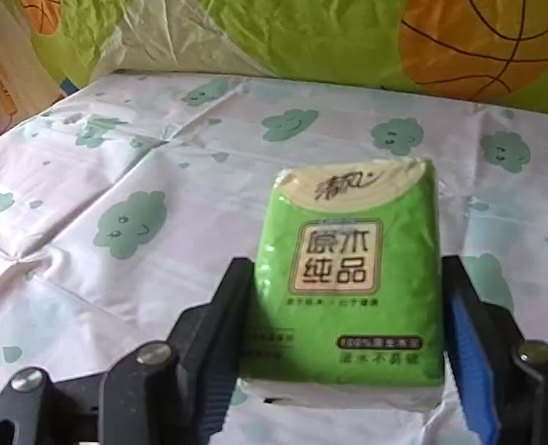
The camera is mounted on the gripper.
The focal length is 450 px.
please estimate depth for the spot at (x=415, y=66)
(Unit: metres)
The camera is 0.370 m from the spot at (x=415, y=66).

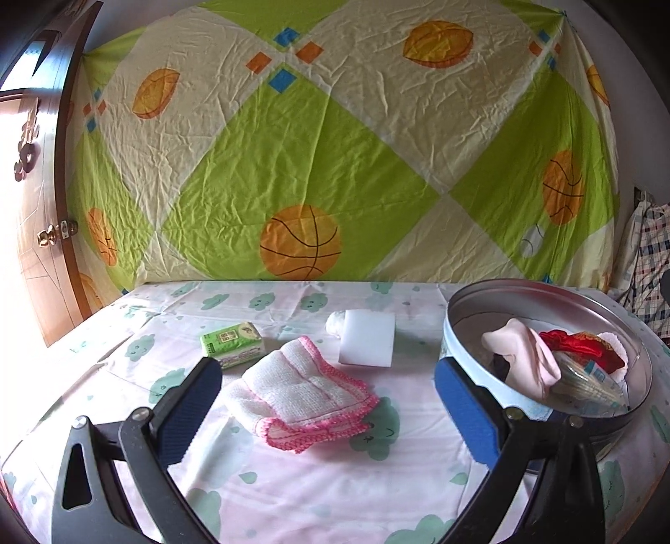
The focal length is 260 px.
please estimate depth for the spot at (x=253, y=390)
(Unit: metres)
The camera is 0.195 m from the spot at (x=253, y=390).

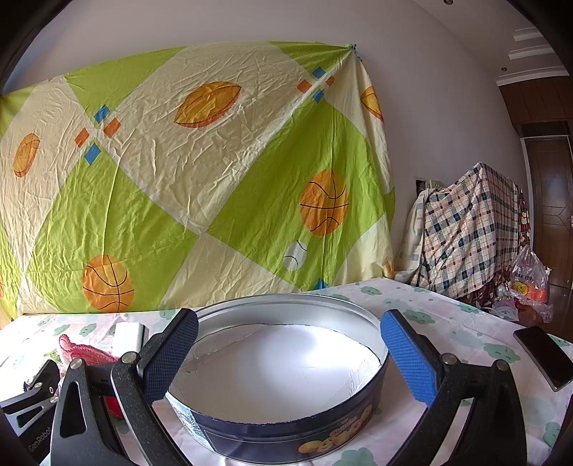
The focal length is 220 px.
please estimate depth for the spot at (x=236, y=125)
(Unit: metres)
The camera is 0.421 m from the spot at (x=236, y=125).

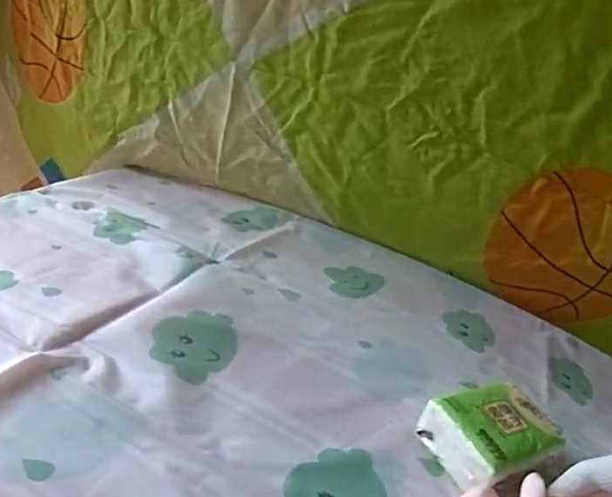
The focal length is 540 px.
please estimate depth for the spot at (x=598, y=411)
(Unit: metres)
The camera is 0.341 m from the spot at (x=598, y=411).

